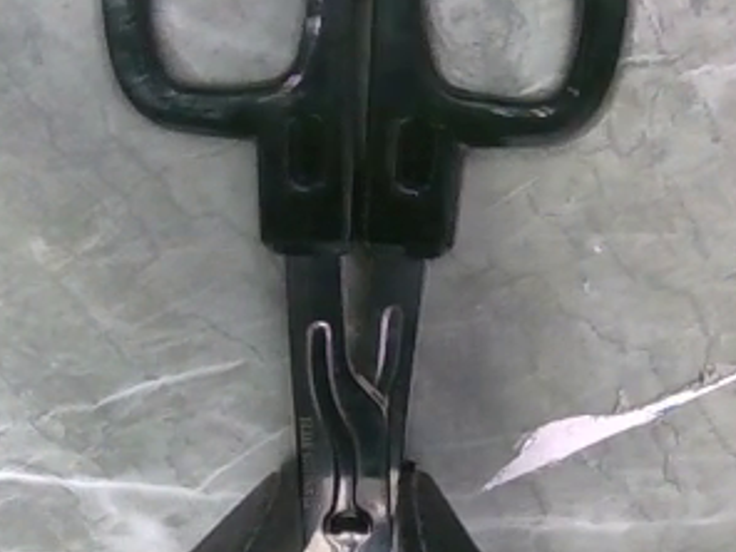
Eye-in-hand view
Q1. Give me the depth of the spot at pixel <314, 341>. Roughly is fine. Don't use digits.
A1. Fourteen centimetres

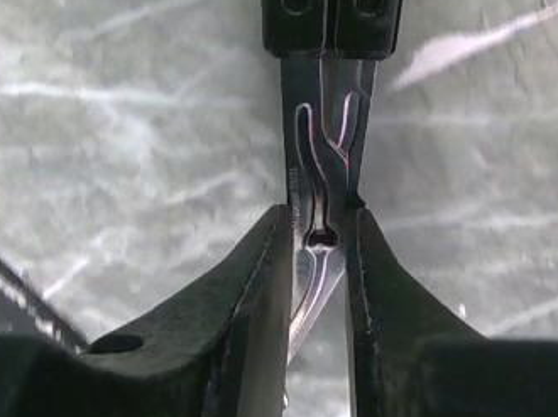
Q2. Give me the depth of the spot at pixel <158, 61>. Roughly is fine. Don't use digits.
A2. Thirteen centimetres

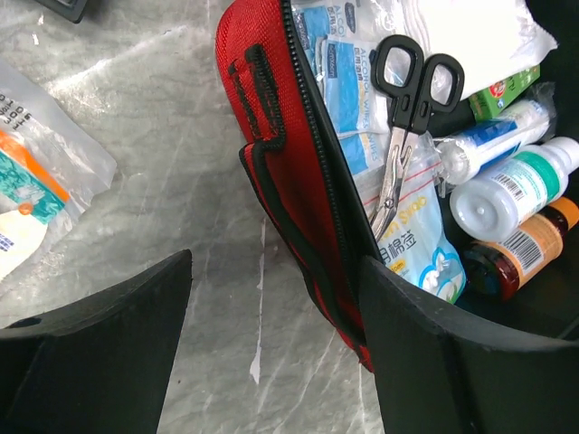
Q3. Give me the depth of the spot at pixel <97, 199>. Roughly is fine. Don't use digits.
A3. Seventeen centimetres

